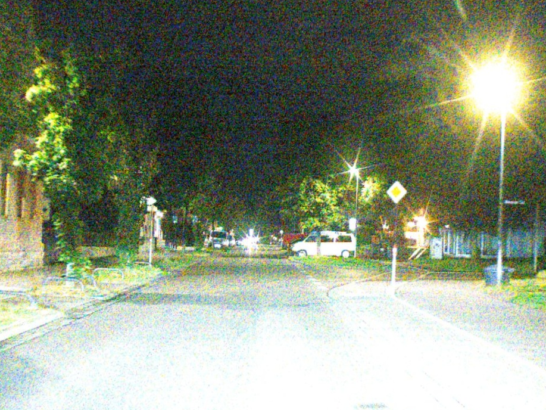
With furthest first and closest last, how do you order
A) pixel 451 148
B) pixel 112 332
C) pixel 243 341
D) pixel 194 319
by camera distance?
1. pixel 451 148
2. pixel 194 319
3. pixel 112 332
4. pixel 243 341

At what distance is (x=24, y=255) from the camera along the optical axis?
3483 cm

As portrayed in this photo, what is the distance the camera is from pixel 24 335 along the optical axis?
15000mm

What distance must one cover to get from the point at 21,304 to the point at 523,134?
3374 cm

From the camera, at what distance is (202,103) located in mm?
47970

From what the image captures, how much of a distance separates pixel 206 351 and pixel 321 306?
937 cm

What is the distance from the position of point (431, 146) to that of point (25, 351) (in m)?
45.6

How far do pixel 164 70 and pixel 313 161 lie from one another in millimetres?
26613

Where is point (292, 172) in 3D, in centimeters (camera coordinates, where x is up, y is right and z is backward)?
(225, 141, -7001)

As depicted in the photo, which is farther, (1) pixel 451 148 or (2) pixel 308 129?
(2) pixel 308 129

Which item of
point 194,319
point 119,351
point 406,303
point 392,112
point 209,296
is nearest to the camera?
point 119,351

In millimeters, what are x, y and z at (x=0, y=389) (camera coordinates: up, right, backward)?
(-1753, -2711, -9584)

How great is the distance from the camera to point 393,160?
62.3 m

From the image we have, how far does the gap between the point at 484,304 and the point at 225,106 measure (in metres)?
26.5

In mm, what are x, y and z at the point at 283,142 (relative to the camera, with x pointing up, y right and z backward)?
(4425, 806, -71442)

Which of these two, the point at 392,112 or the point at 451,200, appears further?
the point at 392,112

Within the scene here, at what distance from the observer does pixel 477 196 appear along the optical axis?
50.2 m

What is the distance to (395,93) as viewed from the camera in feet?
217

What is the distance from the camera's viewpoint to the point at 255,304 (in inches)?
889

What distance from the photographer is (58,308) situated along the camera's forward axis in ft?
63.9

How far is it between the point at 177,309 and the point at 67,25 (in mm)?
8039

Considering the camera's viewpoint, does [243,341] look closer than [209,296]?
Yes

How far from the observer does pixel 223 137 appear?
4802cm
